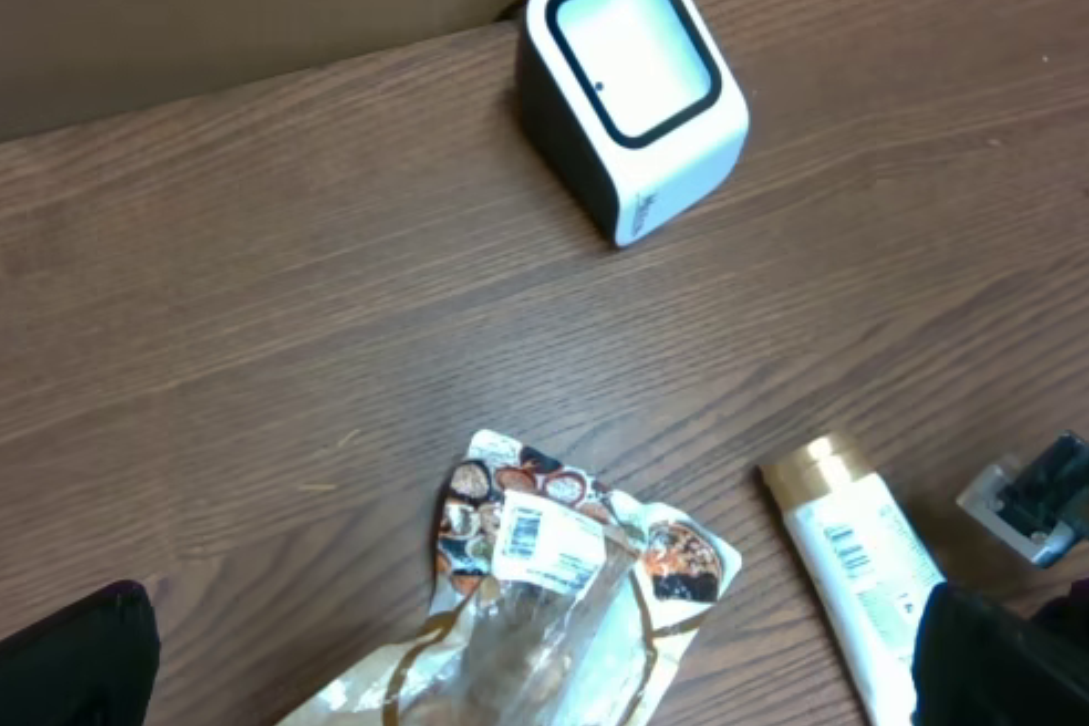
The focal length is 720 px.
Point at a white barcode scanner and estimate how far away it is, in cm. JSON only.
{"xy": [634, 109], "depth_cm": 35.0}
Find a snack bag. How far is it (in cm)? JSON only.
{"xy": [583, 576], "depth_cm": 31.5}
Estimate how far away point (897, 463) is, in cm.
38.7
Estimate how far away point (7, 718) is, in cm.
6.7
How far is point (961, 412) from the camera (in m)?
0.399
